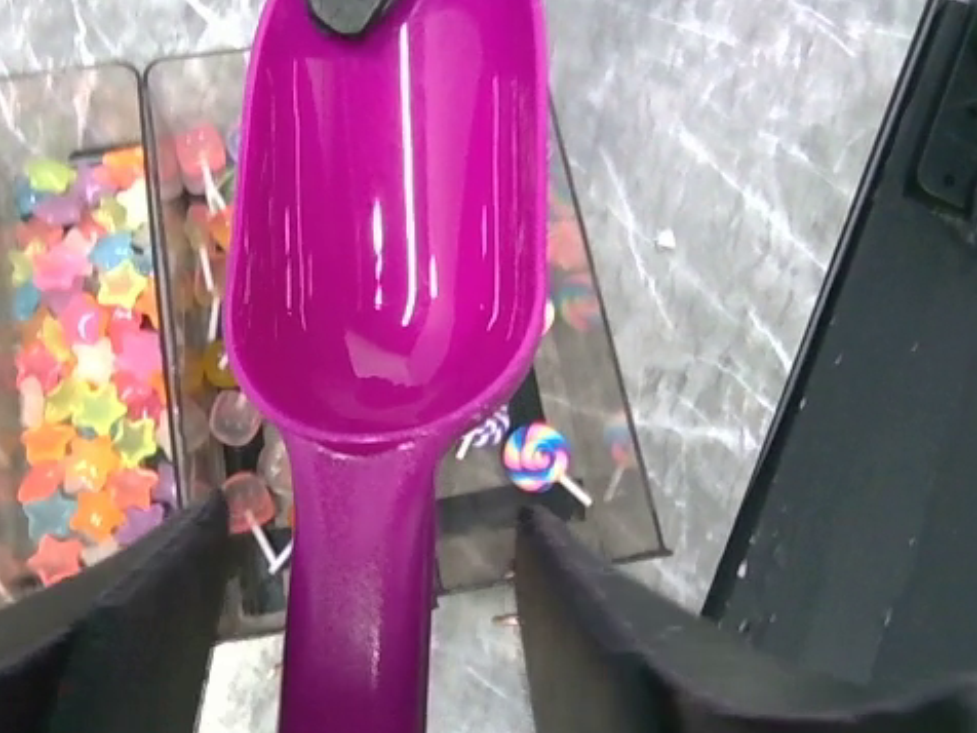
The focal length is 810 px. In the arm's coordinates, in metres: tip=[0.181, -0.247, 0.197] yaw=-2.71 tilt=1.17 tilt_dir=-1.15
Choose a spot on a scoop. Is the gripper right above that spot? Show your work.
Scoop: pixel (391, 259)
Spot straight below the gripper: (371, 519)
Offset right in the picture ≈ 0.002 m
Offset up in the picture ≈ 0.054 m
Picture right, in the arm's axes = (cos(yaw), sin(yaw)) = (cos(-2.71), sin(-2.71)) = (-0.908, -0.418)
Picture up, in the arm's axes = (-sin(yaw), cos(yaw)) = (0.418, -0.908)
Move = offset right × picture right + offset up × picture up = 0.002 × (-0.908, -0.418) + 0.054 × (0.418, -0.908) = (0.021, -0.050) m
Target = tip + move = (0.181, -0.247) + (0.021, -0.050) = (0.202, -0.297) m
Distance to move = √(0.021² + (-0.050)²) = 0.054 m
Lined up (within 0.02 m)? 0.054 ≥ 0.02, so no
